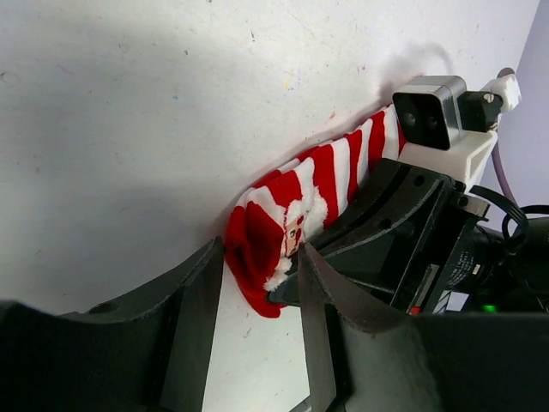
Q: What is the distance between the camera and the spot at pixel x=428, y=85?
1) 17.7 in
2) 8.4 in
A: 2
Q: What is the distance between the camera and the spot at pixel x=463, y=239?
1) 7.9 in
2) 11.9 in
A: 1
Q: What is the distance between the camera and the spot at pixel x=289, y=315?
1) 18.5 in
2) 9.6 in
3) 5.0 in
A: 2
